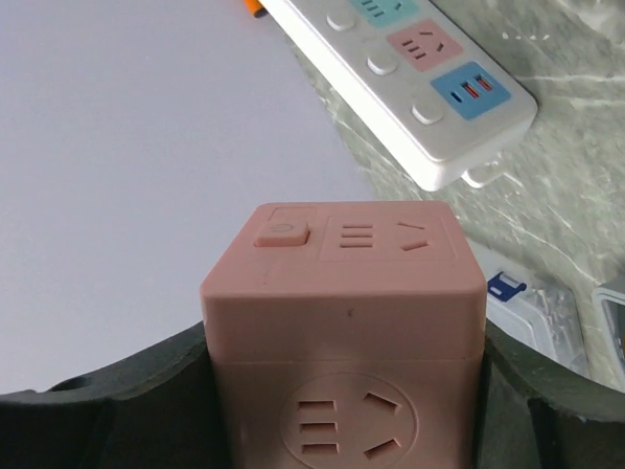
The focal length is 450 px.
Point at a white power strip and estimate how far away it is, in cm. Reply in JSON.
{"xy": [442, 105], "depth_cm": 24.4}
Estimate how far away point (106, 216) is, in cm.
52.6
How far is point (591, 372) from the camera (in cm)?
37.6
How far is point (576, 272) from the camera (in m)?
0.314
